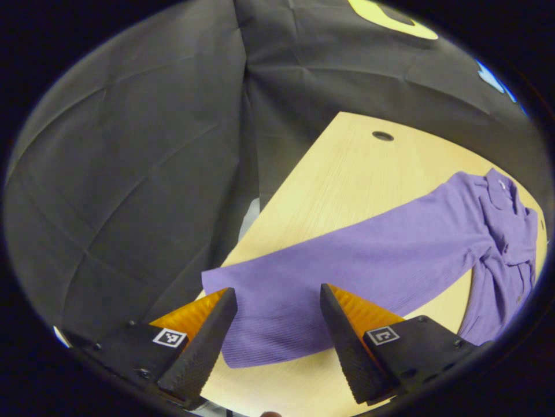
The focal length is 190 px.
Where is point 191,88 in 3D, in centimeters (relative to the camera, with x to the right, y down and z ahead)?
(-29.8, -47.9, 46.4)

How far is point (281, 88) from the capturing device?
0.62 meters

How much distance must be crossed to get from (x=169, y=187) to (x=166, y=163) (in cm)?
9.7

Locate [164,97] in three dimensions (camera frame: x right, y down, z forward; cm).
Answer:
(-35.8, -40.6, 40.2)

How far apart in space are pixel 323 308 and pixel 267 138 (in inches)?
34.31

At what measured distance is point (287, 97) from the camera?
0.64 meters

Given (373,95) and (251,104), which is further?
(251,104)

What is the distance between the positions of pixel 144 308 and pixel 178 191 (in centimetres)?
54.3

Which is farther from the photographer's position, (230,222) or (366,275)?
(230,222)

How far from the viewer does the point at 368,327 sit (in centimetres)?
7.1

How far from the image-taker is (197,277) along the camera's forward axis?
2.442 ft

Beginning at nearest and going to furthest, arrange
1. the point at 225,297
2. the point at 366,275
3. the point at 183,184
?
the point at 225,297 → the point at 366,275 → the point at 183,184

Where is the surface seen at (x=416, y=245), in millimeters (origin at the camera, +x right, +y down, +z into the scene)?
(171, 50, 176)

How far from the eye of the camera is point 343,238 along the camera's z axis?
0.20 meters

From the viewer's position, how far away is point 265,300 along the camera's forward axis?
0.15 meters

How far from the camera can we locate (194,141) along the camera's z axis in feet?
1.88

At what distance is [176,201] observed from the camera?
0.58 metres

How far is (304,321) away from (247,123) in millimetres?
859

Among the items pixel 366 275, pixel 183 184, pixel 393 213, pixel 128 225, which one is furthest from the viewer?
pixel 183 184

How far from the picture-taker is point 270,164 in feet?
3.14

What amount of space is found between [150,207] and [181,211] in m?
0.12

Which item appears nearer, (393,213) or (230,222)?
(393,213)

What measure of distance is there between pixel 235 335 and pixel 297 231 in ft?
0.47
